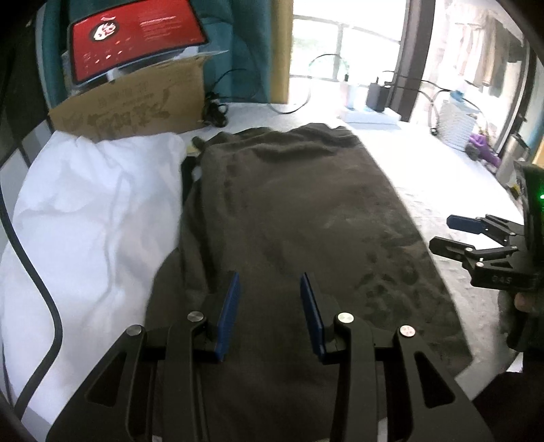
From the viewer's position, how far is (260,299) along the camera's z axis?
138 millimetres

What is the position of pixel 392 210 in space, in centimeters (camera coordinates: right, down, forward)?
(13.5, -1.6, 20.1)

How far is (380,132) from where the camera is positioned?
37.3cm

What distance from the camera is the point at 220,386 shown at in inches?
3.83

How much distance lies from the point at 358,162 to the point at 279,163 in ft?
0.363

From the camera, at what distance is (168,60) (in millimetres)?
217

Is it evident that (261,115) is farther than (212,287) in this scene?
Yes

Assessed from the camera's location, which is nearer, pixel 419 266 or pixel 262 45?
pixel 419 266

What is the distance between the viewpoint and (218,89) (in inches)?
14.91

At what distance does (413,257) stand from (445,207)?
16.1 cm

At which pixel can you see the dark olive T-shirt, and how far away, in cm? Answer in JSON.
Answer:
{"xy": [306, 218], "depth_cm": 18.7}

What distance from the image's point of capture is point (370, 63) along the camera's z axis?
4.624ft

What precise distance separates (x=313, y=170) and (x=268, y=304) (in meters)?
0.164

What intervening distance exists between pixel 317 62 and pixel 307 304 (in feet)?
6.796

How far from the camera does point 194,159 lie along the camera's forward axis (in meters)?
0.255

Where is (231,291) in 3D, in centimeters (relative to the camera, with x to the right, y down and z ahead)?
(-1.8, 3.2, 9.5)

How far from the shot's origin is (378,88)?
0.347 metres

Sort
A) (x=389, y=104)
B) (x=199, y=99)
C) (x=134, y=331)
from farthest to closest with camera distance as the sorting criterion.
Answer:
1. (x=389, y=104)
2. (x=199, y=99)
3. (x=134, y=331)
